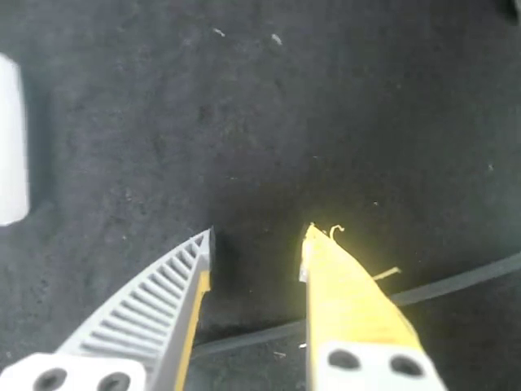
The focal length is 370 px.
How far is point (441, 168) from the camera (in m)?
0.13
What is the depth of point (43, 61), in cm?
12.1
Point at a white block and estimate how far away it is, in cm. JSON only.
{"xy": [13, 124], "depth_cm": 11.8}
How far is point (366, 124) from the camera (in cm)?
12.7
